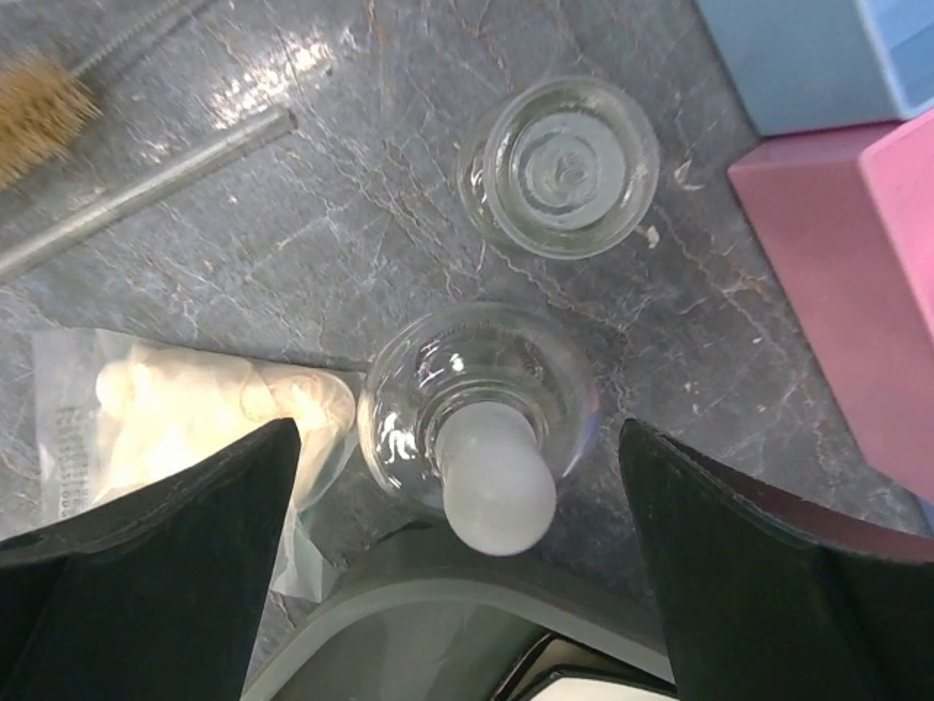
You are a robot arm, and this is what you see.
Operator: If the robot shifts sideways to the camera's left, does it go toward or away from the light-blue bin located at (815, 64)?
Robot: away from
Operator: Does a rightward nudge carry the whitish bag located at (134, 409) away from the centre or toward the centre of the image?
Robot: toward the centre
